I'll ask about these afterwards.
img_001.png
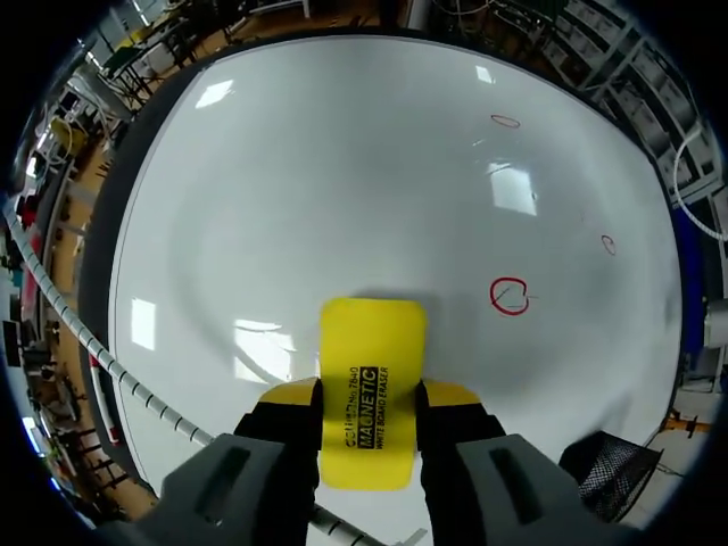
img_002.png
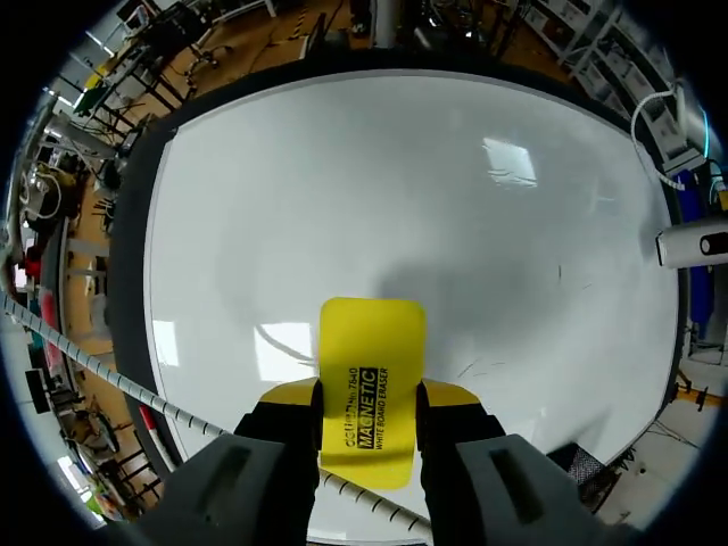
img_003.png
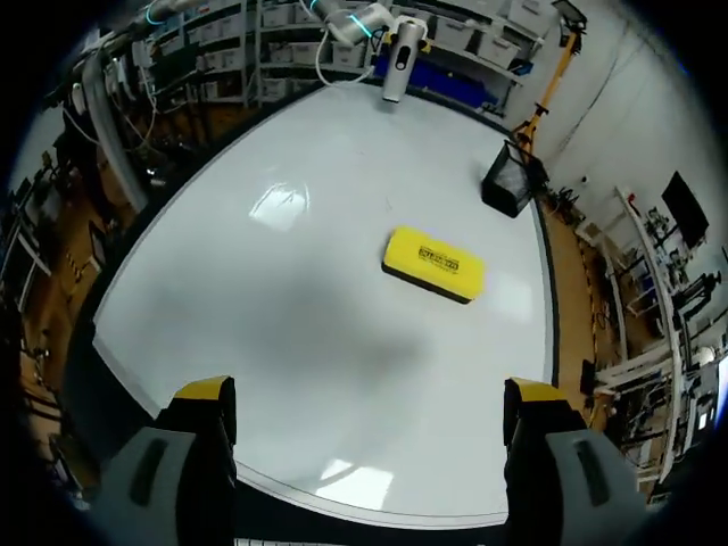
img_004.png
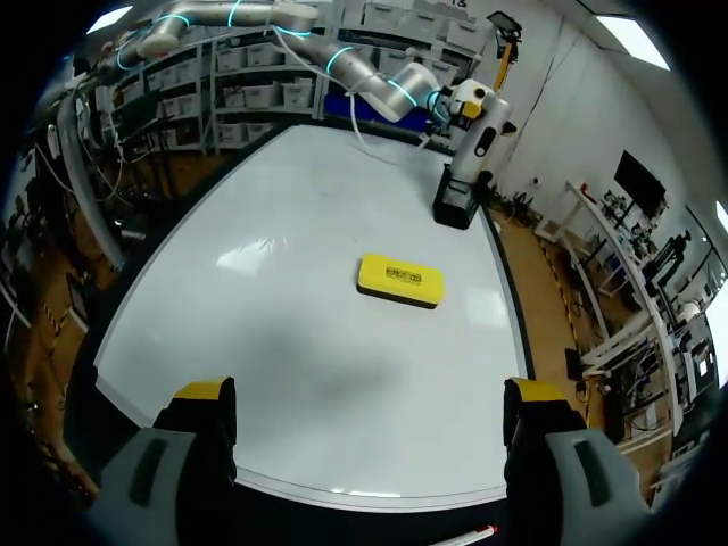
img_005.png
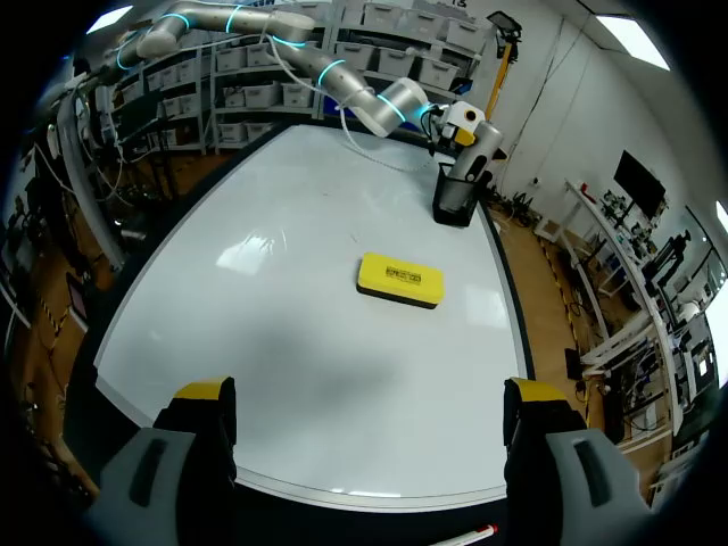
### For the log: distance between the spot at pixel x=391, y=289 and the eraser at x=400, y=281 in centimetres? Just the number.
1.6

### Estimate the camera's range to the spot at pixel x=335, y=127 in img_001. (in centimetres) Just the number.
15.5

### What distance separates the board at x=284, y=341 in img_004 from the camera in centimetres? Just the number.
24.4

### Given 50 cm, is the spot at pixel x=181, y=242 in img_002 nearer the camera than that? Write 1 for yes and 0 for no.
1

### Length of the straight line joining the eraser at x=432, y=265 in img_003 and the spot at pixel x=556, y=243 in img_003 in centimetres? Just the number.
209.0

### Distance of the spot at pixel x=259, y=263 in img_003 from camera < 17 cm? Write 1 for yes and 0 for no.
0

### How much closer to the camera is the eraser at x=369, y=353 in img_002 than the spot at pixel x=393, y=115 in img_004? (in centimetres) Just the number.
39.6

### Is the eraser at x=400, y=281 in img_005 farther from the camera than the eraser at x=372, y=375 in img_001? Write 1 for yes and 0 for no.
1

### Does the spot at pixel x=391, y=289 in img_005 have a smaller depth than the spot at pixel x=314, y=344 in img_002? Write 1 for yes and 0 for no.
0

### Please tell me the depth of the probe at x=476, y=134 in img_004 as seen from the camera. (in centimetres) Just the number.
30.3

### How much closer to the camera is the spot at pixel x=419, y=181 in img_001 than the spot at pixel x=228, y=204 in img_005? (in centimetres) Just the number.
21.7

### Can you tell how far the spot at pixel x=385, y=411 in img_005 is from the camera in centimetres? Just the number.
21.7

